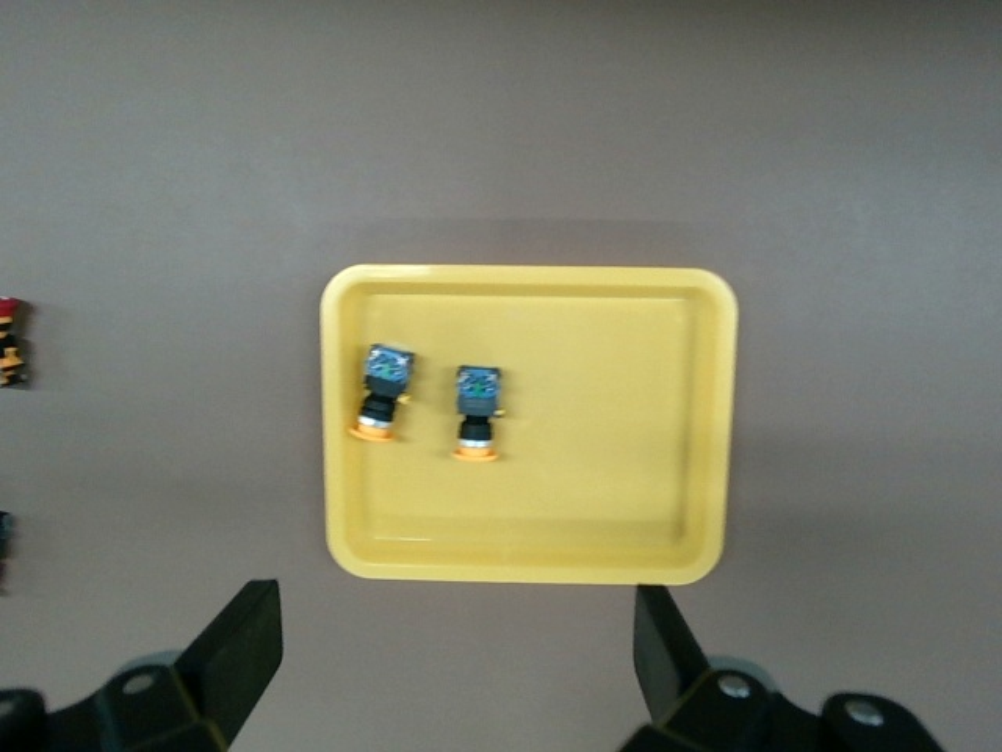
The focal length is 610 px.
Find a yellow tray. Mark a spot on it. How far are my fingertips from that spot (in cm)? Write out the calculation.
Where the fingertips would meet: at (465, 599), depth ≈ 16.4 cm
Yellow tray: at (603, 489), depth ≈ 53.0 cm
Ahead = object depth - fingertip depth = 53.0 - 16.4 = 36.6 cm
Right of the fingertips ≈ 9.7 cm
Down from the fingertips ≈ 3.7 cm
Straight-line distance = √(ahead² + right² + down²) = √(36.6² + 9.7² + 3.7²) = 38.0 cm
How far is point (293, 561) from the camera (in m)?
0.545
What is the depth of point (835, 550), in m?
0.529
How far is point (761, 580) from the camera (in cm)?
53.4
